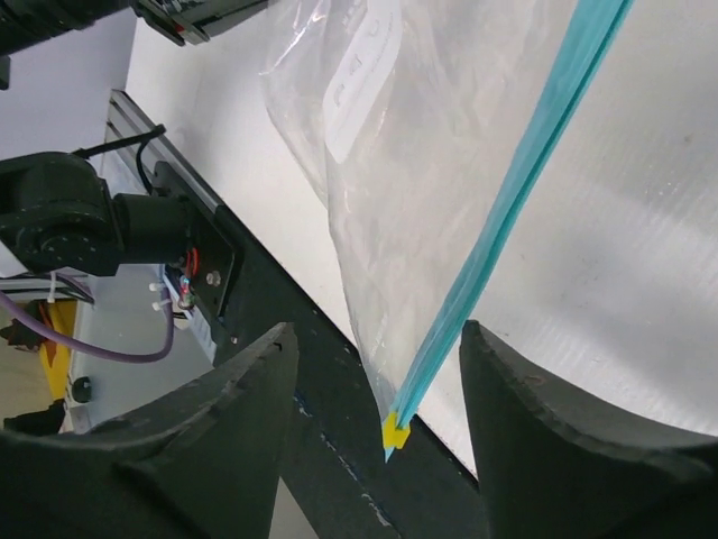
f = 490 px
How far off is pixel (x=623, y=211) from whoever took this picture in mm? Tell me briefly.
The depth of pixel (x=623, y=211) is 181 mm.

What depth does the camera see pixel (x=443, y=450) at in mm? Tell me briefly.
Pixel (x=443, y=450) lies at roughly 247 mm from the camera.

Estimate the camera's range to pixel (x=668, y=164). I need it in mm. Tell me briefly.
In camera coordinates, pixel (x=668, y=164) has a depth of 169 mm.

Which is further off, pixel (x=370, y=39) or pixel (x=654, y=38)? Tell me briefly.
As for pixel (x=370, y=39) and pixel (x=654, y=38), the farther away is pixel (x=370, y=39).

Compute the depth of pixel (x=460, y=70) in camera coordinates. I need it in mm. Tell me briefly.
The depth of pixel (x=460, y=70) is 236 mm.

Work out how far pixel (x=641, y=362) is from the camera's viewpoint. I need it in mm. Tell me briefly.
In this image, the depth of pixel (x=641, y=362) is roughly 176 mm.

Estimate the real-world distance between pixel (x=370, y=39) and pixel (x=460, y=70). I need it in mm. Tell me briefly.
Pixel (x=460, y=70) lies at a distance from pixel (x=370, y=39) of about 73 mm.

